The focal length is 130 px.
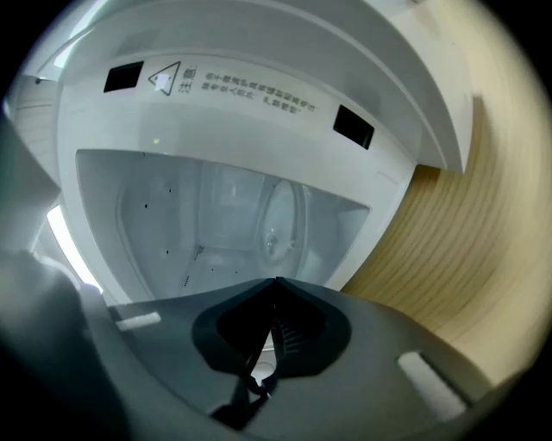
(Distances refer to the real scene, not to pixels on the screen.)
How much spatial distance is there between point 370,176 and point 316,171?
1.18 inches

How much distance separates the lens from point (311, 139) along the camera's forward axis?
0.138 feet

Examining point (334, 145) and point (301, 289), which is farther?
point (301, 289)

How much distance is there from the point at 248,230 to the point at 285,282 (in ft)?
0.779

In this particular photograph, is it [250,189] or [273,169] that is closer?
[273,169]

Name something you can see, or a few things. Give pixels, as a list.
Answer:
- glass turntable plate (282, 219)

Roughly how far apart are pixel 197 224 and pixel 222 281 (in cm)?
14.8

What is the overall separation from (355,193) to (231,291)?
0.304 feet

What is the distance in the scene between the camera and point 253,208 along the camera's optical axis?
29.0 centimetres

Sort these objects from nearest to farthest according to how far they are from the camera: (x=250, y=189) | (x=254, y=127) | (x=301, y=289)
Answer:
(x=254, y=127) → (x=301, y=289) → (x=250, y=189)

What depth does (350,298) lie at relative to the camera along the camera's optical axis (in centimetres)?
6.9

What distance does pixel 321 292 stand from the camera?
78 mm

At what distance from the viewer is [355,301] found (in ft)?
0.211

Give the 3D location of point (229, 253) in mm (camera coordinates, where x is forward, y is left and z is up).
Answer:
(332, 123, -102)

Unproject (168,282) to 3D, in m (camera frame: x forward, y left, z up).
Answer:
(0.183, 0.195, -0.122)

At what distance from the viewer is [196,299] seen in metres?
0.061

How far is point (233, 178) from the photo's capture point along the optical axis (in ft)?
0.840

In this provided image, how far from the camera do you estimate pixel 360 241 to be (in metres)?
0.073
